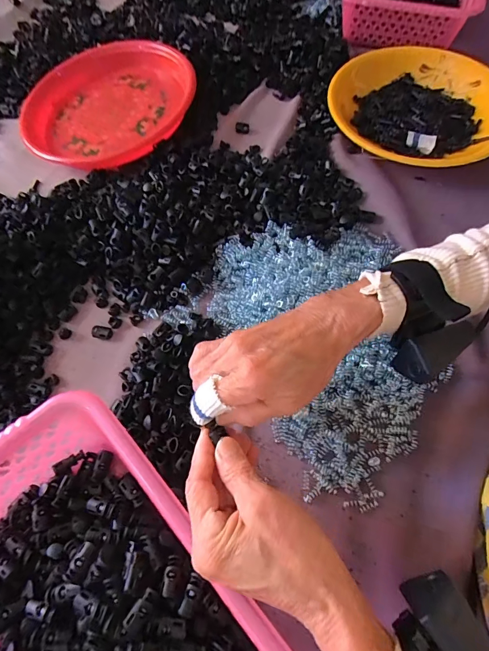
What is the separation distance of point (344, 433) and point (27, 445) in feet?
0.904

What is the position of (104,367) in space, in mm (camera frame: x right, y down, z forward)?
(-149, 45, 386)

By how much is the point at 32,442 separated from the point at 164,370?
0.407 ft

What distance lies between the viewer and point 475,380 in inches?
13.99

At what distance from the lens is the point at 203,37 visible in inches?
22.38

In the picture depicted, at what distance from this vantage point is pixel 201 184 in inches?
18.09

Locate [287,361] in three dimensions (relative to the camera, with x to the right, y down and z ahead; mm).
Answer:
(28, 23, 237)

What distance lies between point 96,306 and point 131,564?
0.861 ft

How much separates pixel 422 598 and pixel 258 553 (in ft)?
0.354

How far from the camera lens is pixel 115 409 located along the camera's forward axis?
35.7 cm

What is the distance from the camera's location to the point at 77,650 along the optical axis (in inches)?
10.07

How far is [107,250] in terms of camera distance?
0.413 meters

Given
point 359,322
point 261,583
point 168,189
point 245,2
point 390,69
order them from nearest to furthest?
point 261,583, point 359,322, point 168,189, point 390,69, point 245,2

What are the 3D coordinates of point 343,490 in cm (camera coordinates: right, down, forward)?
(8.9, 14.7, 32.4)

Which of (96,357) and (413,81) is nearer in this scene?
(96,357)

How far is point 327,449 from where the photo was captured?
0.337 meters

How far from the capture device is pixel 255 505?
0.680 feet

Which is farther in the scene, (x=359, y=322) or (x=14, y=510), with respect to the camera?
(x=14, y=510)

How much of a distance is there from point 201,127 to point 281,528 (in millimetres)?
518

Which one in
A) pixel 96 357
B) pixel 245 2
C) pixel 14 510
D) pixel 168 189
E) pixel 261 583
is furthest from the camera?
pixel 245 2

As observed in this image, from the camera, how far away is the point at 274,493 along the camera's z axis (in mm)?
215

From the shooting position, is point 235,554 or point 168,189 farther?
point 168,189

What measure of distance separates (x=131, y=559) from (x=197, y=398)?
139 mm
